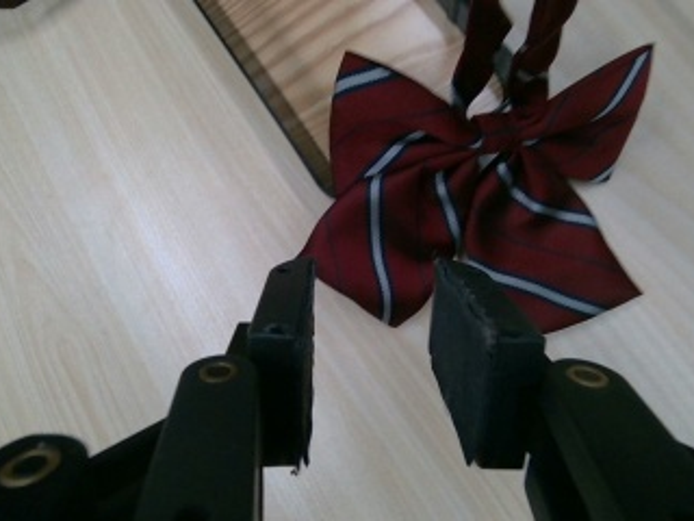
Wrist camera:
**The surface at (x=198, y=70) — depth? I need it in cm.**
24.8 cm

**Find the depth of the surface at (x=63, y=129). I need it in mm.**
253 mm

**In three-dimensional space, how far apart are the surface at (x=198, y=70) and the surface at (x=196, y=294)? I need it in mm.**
119 mm

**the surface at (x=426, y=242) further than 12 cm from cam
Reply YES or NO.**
YES

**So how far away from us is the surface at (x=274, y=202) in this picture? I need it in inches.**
9.3 in

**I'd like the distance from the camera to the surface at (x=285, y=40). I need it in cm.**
23.4 cm

